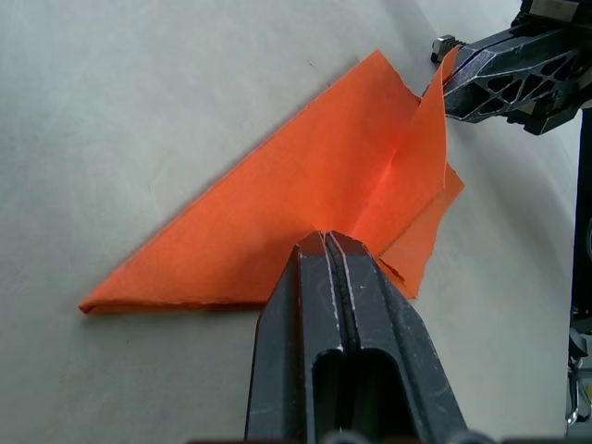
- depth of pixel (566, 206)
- The range from the camera to pixel (566, 206) is 10.8 inches.
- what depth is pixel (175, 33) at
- Measured from the camera, pixel (175, 33) is 4.2 inches away.
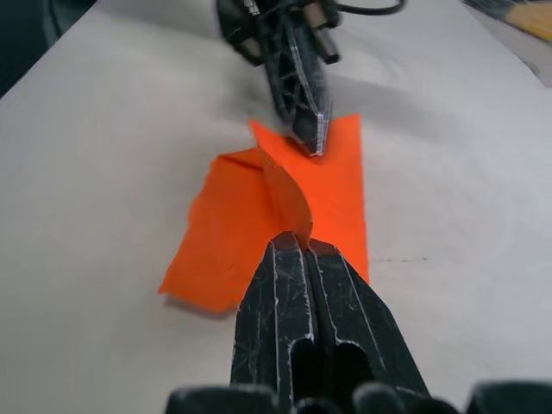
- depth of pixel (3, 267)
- The range from the camera to pixel (3, 267) is 4.1 inches.
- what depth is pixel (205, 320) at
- Measured from the camera, pixel (205, 320) is 4.4 inches away.
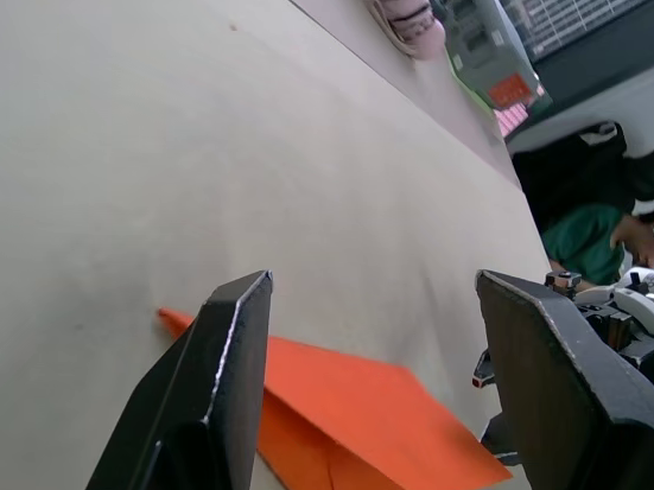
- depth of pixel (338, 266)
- The range from the camera to pixel (338, 266) is 9.0 inches.
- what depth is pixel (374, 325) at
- Measured from the camera, pixel (374, 325) is 9.3 inches away.
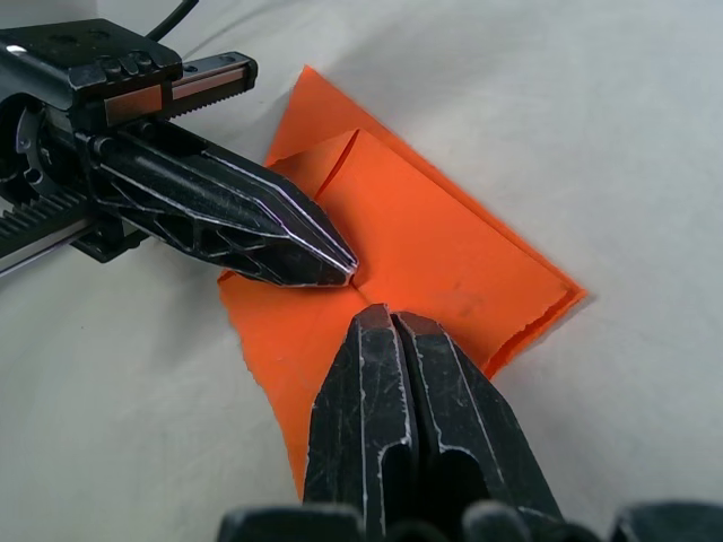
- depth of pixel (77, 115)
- The range from the camera to pixel (77, 115) is 4.3 inches.
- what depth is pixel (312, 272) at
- Measured from the camera, pixel (312, 272) is 4.6 inches away.
